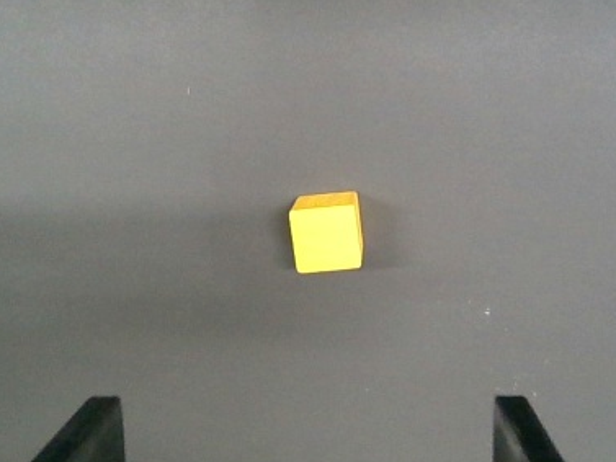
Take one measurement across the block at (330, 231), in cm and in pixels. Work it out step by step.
Actual size: about 5.5 cm
Edge pixels: (291, 236), (362, 228)
Size in pixels = sqrt((362 - 291)^2 + (236 - 228)^2) = 71 px
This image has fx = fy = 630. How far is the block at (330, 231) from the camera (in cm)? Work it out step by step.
Depth = focal length * actual size / size in pixels = 630 * 5.5 / 71 = 48.8 cm
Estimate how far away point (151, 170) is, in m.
0.532
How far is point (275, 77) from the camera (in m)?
0.510
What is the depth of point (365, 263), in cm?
53.8
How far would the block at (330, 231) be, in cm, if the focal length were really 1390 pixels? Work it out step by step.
Depth = focal length * actual size / size in pixels = 1390 * 5.5 / 71 = 107.7 cm
